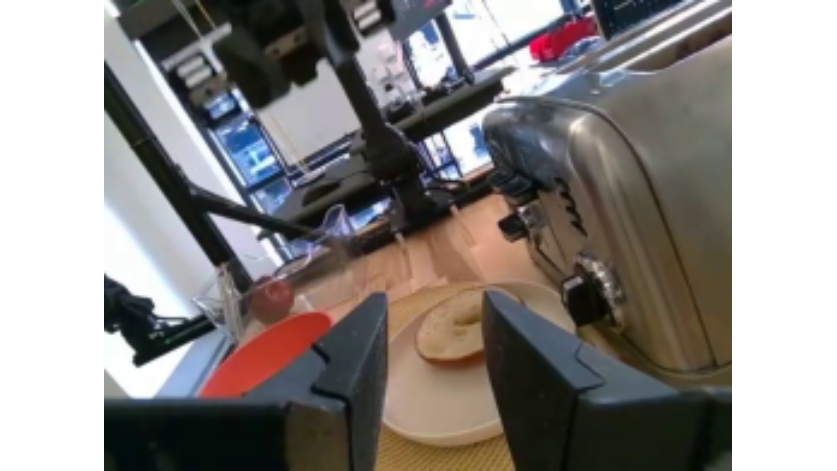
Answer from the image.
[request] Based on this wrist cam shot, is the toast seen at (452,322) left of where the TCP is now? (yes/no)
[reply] no
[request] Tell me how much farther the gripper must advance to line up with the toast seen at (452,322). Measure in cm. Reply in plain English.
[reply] I'd say 25.8 cm.
